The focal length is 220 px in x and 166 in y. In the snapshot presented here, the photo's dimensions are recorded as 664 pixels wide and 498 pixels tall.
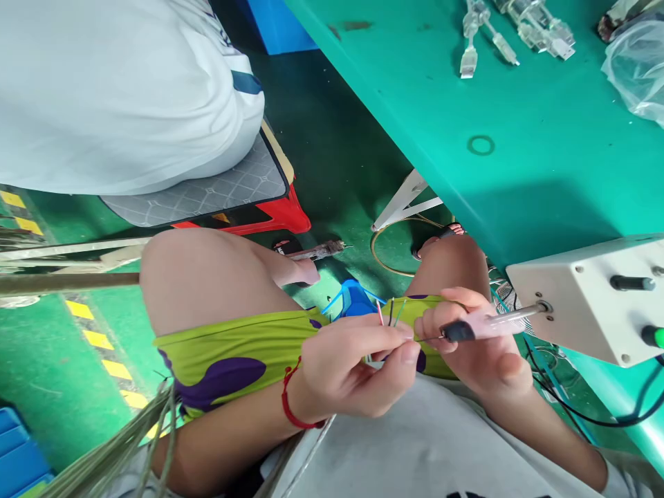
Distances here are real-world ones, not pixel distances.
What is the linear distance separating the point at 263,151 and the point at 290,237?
45.6 cm

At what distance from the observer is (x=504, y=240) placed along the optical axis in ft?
0.605

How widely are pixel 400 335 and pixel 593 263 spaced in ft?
0.481

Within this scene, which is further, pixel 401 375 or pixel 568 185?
pixel 568 185

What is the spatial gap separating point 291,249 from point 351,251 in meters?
0.260

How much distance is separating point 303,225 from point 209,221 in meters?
0.415

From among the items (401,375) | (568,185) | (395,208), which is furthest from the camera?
(395,208)

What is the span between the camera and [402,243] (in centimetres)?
96.9

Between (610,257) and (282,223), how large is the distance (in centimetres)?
82.7

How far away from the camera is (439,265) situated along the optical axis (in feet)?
1.281

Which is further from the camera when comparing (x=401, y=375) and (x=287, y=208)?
(x=287, y=208)

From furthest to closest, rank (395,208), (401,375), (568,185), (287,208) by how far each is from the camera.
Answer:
(287,208) > (395,208) > (568,185) > (401,375)

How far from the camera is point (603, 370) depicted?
0.153m

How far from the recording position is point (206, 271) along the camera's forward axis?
1.098 ft

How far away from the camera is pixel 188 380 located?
1.062 ft

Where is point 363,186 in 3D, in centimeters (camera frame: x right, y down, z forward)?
(15.3, -40.2, 102.6)

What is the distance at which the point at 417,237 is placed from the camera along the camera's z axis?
0.960 metres

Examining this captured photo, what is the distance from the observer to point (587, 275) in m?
0.112

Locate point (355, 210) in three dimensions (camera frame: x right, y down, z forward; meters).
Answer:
(0.116, -0.242, 1.018)

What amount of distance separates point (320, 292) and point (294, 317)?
0.599 metres

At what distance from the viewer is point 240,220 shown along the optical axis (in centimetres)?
107.6

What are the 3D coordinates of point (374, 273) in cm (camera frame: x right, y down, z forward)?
(19.3, 14.4, 95.9)
